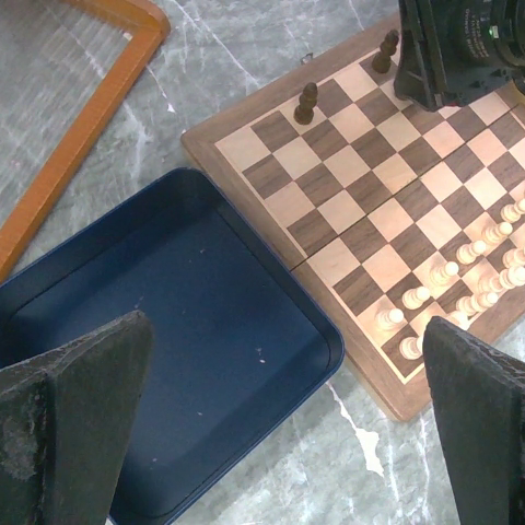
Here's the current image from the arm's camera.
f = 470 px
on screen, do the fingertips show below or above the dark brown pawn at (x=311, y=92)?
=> below
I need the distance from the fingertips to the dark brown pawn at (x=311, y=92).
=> approx 270 mm
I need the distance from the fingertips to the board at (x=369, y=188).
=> approx 269 mm
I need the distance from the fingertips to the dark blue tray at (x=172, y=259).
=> approx 251 mm
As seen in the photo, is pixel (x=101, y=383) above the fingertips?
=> no
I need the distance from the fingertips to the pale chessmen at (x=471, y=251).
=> approx 282 mm
